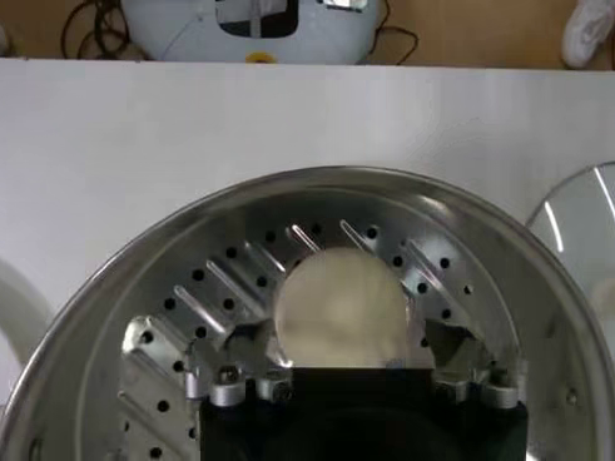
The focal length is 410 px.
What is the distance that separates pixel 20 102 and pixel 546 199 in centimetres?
52.1

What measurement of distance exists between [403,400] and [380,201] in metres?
0.134

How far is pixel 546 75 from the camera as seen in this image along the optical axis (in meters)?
0.439

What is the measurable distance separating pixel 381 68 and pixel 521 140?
0.174 metres

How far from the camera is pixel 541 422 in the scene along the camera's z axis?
25.2cm

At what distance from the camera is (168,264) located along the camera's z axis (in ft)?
0.778

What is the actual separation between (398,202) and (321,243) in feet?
0.180

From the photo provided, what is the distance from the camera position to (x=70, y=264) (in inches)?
14.66

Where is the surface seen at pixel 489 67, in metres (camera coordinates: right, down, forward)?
(0.554, -0.497, 1.215)

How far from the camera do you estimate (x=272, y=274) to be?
0.250m

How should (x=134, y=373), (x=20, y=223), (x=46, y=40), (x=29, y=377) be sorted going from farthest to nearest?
1. (x=46, y=40)
2. (x=20, y=223)
3. (x=134, y=373)
4. (x=29, y=377)

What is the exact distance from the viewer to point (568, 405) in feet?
0.757

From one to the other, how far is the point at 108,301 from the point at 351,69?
313mm

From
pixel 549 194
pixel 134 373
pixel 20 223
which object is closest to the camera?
pixel 134 373

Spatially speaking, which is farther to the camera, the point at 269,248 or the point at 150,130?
the point at 150,130

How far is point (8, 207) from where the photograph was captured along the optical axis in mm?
364

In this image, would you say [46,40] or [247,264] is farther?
[46,40]

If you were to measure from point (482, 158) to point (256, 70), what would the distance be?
251mm

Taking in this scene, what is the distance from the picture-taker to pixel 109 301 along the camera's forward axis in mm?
215

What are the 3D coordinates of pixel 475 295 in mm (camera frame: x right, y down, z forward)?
(114, 44, 270)

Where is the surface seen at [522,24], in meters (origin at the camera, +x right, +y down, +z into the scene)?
(0.665, -0.635, 1.222)

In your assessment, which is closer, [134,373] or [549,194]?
[134,373]

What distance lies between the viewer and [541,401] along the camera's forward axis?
0.823 ft
